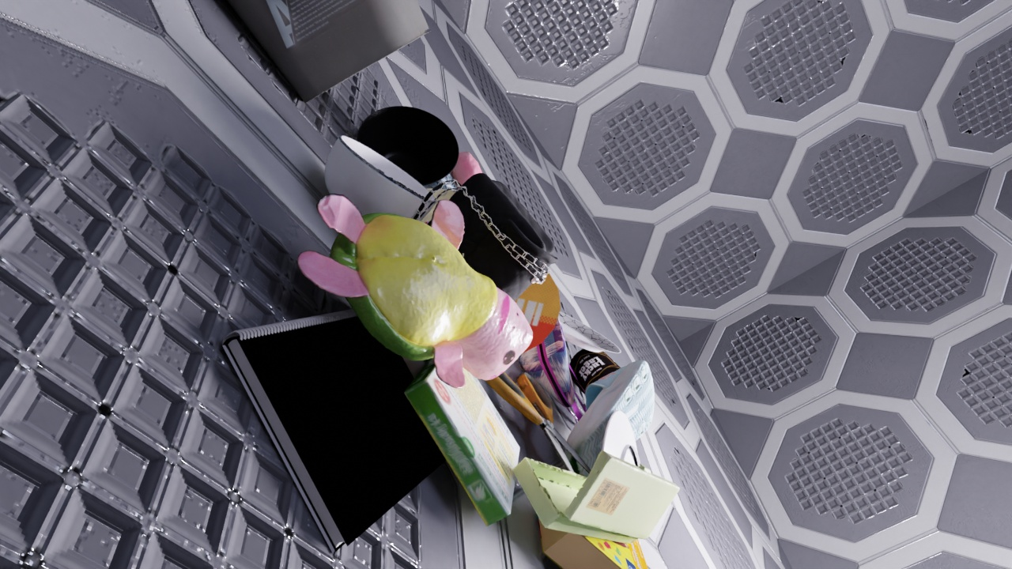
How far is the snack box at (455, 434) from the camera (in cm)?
66.5
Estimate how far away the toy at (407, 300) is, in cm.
61.3
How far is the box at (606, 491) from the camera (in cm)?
70.7
